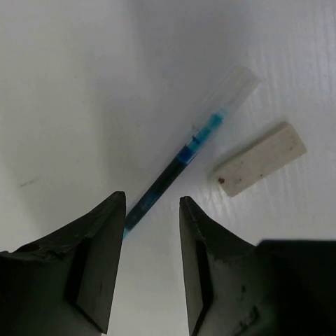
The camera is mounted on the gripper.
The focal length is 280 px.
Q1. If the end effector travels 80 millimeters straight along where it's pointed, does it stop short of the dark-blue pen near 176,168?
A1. no

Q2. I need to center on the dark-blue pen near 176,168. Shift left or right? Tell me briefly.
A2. Should be right.

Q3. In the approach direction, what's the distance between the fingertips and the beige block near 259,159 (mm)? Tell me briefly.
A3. Still 31 millimeters.

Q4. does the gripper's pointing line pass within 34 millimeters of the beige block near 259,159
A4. no

